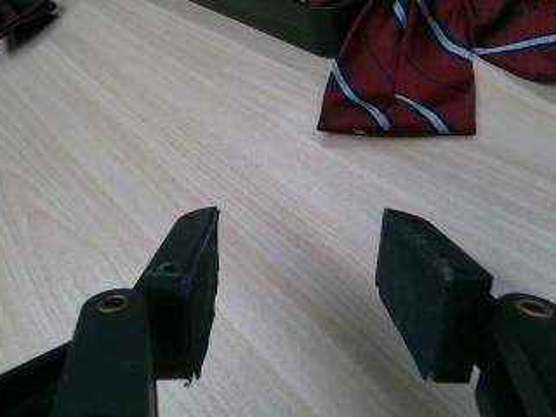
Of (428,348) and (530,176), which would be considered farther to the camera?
(530,176)

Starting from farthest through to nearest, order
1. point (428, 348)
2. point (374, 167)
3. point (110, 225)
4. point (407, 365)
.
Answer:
point (110, 225), point (374, 167), point (407, 365), point (428, 348)

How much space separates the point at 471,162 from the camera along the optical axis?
0.153m

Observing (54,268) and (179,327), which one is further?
(54,268)

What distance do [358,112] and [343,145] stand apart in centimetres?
1.6

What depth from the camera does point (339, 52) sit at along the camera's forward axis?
170 millimetres

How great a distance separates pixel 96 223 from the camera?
0.609 feet

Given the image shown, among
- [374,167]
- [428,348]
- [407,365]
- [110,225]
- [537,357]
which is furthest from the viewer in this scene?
[110,225]

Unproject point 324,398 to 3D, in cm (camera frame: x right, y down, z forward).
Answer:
(1.6, 6.6, 13.1)

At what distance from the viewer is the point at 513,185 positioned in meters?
0.146

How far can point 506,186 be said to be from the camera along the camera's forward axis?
146 millimetres

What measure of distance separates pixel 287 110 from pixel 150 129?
7.6 centimetres

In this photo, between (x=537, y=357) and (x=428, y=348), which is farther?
(x=428, y=348)

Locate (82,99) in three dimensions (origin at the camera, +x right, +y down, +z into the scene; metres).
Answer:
(-0.121, -0.067, 0.227)

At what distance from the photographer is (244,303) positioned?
152 mm

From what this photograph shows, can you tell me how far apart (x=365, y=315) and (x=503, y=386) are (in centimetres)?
7.6

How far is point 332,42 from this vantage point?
18.3cm

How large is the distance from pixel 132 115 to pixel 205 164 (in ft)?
0.203

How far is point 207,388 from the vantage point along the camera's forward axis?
141mm

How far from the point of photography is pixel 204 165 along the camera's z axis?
0.184 meters

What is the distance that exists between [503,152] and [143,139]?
16.9 cm

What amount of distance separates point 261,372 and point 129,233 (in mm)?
90

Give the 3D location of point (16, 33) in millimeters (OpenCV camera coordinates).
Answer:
(-201, -134, 279)
